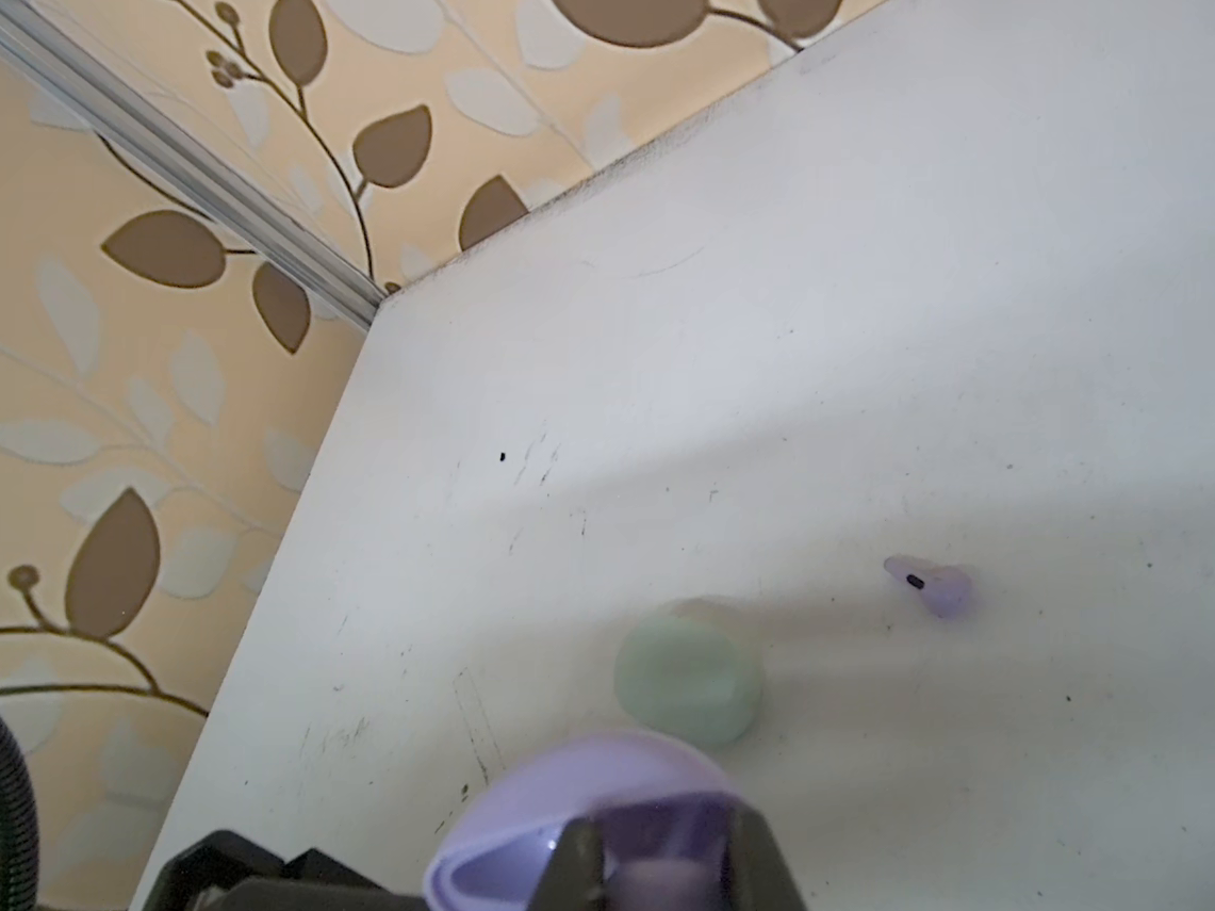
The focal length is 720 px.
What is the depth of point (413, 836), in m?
0.348
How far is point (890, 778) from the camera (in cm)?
23.3
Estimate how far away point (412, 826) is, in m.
0.353
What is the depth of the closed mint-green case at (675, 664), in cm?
28.1
